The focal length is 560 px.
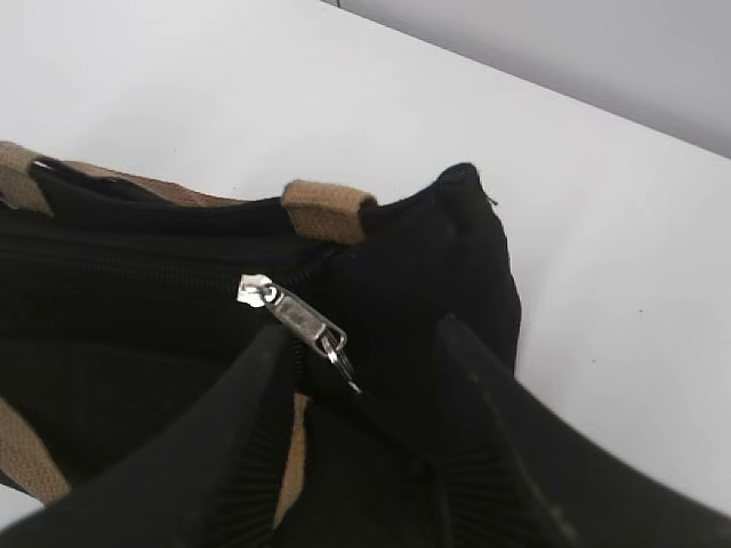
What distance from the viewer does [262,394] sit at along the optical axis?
89mm

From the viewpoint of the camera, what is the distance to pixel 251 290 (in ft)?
0.472

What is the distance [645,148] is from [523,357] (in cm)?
15.9

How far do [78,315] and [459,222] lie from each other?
11.7cm

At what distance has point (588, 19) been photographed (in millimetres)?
367

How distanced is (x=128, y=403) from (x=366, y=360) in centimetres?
7.9

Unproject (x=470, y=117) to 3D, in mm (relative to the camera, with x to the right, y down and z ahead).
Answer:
(70, -94, 387)

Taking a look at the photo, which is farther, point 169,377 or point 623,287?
point 623,287

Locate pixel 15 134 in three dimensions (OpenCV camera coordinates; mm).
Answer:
(-279, -94, 448)

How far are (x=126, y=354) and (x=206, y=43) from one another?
35.8 centimetres

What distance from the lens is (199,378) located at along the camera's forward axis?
0.166 meters

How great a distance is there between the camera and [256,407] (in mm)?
86

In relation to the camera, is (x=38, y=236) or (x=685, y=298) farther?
(x=685, y=298)

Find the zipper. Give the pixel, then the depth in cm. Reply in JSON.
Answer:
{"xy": [173, 275], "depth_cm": 15.2}

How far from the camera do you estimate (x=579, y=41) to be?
14.99 inches

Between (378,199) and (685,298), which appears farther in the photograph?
(378,199)

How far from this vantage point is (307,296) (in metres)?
0.148

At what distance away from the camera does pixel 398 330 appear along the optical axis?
15.7cm
